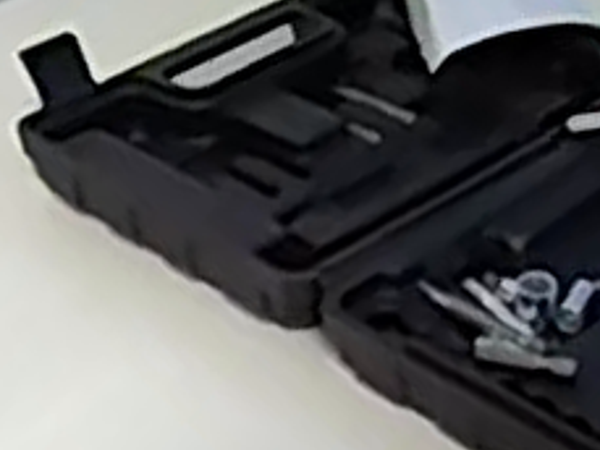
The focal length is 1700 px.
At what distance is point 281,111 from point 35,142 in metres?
0.099

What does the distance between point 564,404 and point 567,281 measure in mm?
70

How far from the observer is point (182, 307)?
63.0 cm

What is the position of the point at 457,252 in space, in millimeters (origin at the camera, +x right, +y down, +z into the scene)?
(57, 10, 615)

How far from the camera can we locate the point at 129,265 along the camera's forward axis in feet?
2.130

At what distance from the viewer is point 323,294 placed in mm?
567

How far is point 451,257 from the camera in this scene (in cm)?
61.6

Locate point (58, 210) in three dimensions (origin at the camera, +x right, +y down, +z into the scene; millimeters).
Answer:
(-97, -6, 688)

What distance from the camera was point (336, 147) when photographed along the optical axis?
69.2 cm

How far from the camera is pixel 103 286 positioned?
648 millimetres

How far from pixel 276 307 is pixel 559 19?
21.5cm

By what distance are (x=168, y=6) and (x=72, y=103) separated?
254 millimetres

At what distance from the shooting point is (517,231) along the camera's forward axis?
24.07 inches

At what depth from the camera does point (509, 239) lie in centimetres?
60.6

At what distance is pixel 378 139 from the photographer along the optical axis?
0.697m

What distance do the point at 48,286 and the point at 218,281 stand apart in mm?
78

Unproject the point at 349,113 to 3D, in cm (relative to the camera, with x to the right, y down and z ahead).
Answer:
(2.1, -4.6, 71.0)

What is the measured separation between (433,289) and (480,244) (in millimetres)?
45
